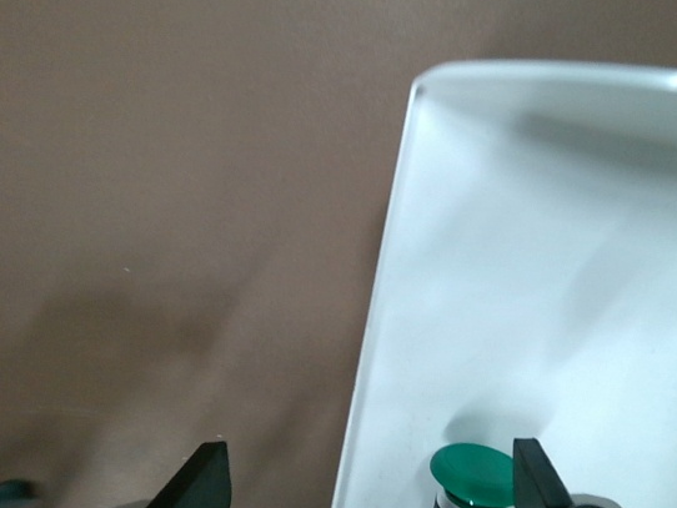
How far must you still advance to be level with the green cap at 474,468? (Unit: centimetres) 1.5 centimetres
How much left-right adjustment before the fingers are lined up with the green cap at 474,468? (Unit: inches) right 1.5 inches
